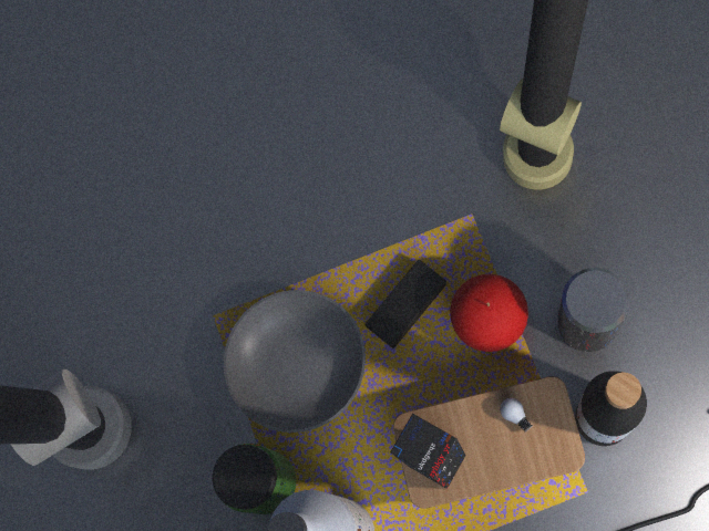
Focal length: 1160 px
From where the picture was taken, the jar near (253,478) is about one hundred fourteen centimetres away.
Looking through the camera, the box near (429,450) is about ninety-eight centimetres away.
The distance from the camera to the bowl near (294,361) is one hundred twenty-seven centimetres.
